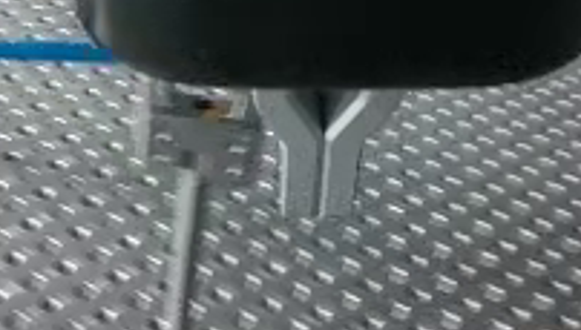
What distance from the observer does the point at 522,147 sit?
46.3 centimetres

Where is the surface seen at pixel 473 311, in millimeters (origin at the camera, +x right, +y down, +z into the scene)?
(74, 60, 363)

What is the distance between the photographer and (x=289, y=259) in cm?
36.2

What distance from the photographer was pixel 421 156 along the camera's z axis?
438mm

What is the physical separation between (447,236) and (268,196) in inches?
3.18

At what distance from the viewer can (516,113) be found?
485mm

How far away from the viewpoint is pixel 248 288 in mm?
347

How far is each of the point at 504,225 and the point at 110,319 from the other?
0.186 m

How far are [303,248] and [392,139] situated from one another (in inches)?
4.00

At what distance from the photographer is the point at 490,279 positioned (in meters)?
0.374

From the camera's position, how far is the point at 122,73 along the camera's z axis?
17.76 inches

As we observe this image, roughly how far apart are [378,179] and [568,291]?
3.79 inches

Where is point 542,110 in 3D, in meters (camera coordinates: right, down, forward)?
(0.140, -0.031, 0.494)

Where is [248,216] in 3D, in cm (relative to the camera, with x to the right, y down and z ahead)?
(-1.8, 2.3, 38.3)

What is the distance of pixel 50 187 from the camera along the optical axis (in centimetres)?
37.3

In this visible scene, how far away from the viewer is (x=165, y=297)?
33.5 cm

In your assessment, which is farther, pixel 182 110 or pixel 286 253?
pixel 286 253

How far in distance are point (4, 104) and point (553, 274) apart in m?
0.262
